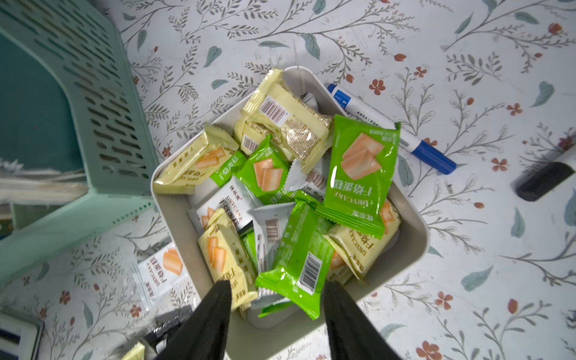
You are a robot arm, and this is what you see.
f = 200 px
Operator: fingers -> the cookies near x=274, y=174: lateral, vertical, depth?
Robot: Left by 0.7 centimetres; up by 0.2 centimetres; forward by 11.4 centimetres
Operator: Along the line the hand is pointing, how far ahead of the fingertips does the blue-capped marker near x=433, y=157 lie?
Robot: 12.0 centimetres
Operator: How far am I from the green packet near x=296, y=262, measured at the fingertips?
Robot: 6.4 centimetres
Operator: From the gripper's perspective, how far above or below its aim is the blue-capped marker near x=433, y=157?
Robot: Up by 1.6 centimetres
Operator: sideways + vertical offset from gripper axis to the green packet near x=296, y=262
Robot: Right by 1.2 centimetres; down by 3.8 centimetres
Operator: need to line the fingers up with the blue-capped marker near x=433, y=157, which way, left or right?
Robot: Right
